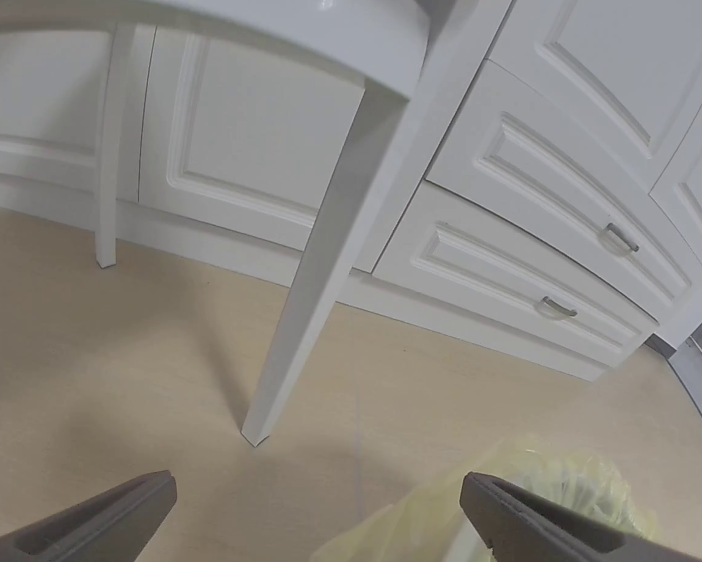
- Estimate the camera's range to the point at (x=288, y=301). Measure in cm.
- Approximately 21.7 cm
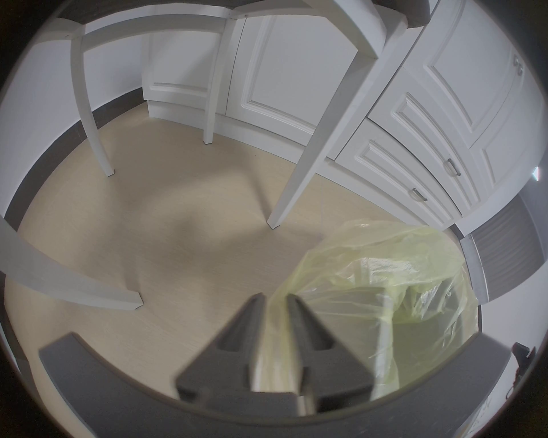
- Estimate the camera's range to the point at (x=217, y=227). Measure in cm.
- Approximately 30.9 cm
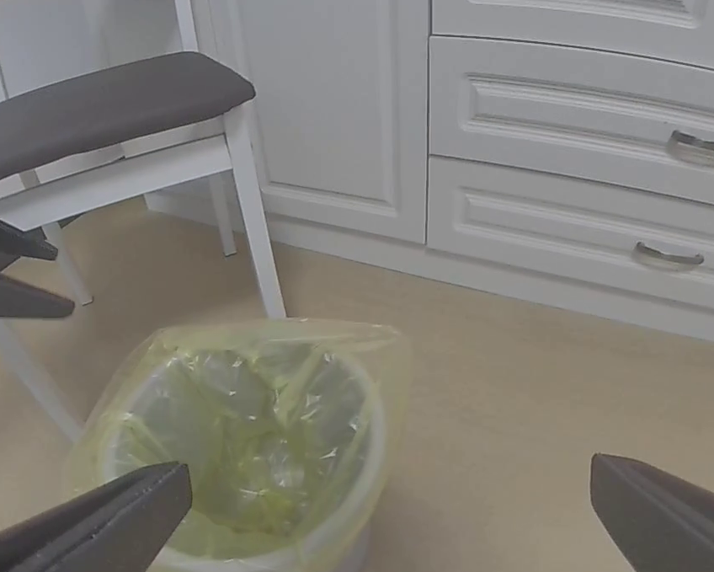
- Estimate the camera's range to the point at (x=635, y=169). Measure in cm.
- Approximately 52.3 cm
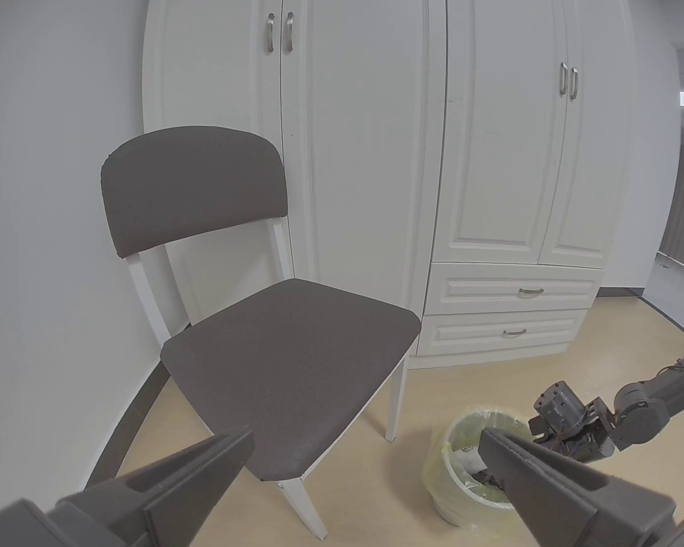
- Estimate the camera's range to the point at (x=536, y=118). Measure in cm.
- Approximately 53.0 cm
